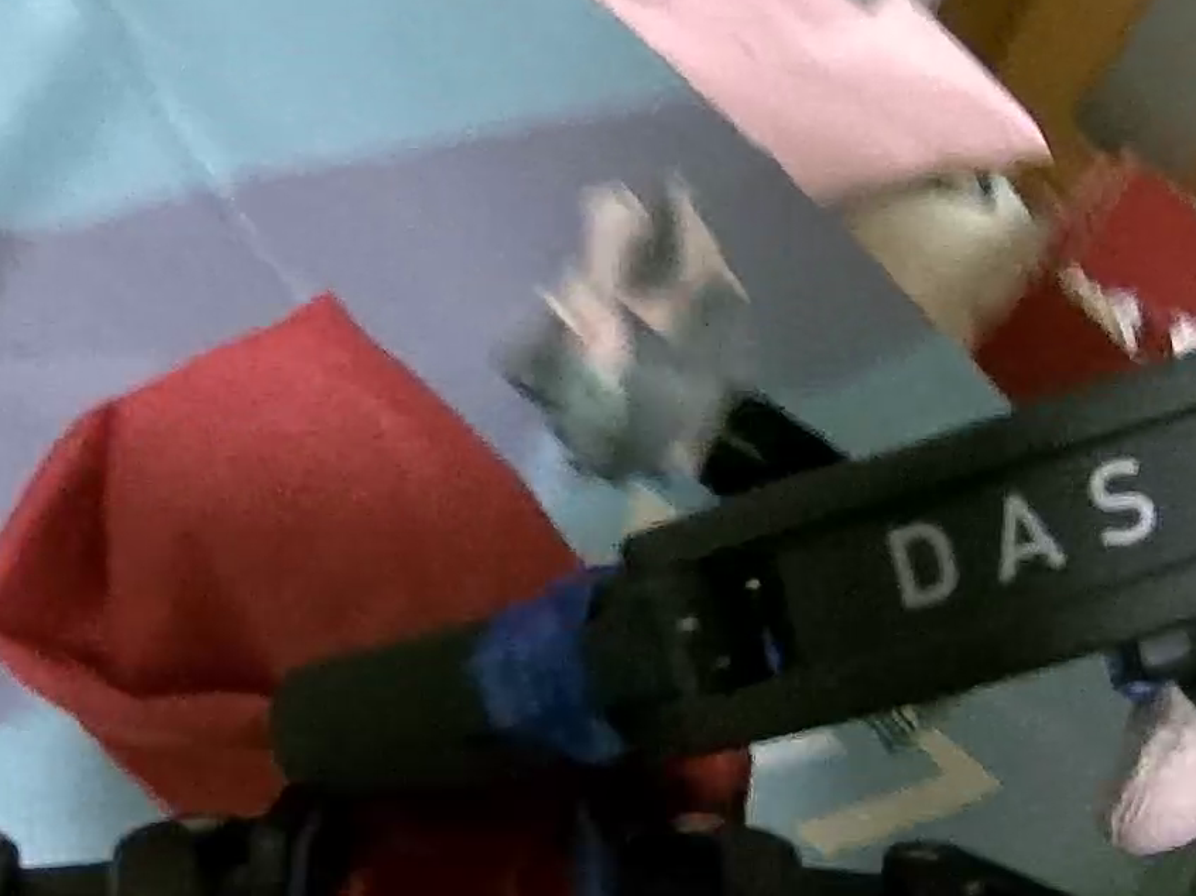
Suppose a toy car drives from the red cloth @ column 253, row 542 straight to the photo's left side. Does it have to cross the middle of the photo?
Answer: no
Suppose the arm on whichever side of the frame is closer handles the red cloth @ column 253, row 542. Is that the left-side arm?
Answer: yes
